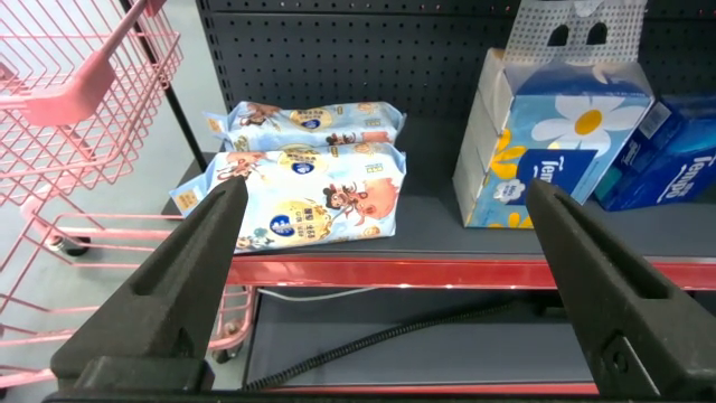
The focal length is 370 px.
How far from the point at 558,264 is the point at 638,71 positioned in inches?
14.48

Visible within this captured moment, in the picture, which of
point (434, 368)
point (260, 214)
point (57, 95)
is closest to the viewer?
point (57, 95)

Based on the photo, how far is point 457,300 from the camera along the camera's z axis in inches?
33.72

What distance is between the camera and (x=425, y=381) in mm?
737

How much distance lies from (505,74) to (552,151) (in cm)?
9.8

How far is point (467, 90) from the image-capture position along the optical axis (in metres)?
0.616

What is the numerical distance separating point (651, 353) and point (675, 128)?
47.4cm

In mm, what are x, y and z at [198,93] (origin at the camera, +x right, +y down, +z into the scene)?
(-670, -451, 1525)

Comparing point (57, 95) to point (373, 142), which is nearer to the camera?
point (57, 95)

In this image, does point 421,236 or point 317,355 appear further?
point 317,355

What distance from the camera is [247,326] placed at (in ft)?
2.638

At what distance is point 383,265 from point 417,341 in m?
0.413

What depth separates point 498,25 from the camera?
0.539m

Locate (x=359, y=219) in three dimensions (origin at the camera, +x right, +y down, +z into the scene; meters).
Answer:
(0.000, 0.021, 0.432)

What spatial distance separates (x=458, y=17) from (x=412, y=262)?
1.172 feet

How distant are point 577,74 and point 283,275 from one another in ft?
1.279

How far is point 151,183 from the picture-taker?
118.8 cm

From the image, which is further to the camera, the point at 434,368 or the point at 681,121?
the point at 434,368

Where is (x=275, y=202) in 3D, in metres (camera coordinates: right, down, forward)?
(-0.092, 0.000, 0.402)

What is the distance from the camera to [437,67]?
589mm

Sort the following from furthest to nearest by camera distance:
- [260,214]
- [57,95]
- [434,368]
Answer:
1. [434,368]
2. [260,214]
3. [57,95]

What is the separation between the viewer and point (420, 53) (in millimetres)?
573

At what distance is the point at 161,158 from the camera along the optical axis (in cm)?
126.0
